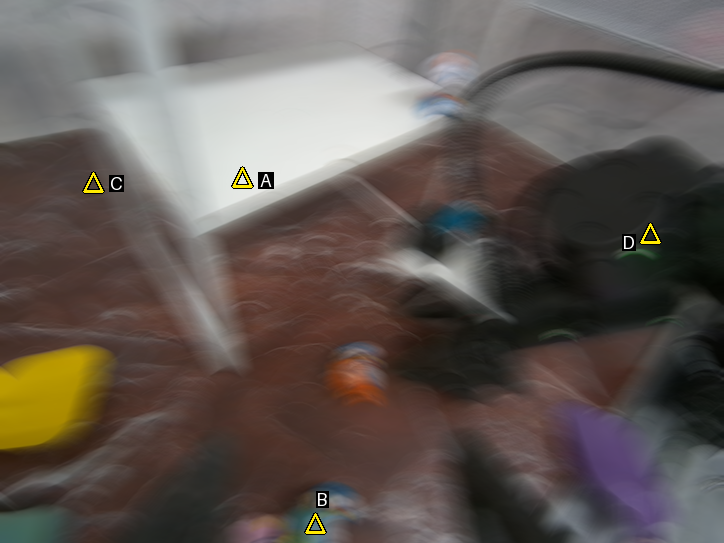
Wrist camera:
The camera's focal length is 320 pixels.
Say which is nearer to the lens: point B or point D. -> point D
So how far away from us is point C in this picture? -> 0.411 m
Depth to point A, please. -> 0.205 m
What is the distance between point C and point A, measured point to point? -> 0.355 m
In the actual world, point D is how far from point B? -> 0.244 m
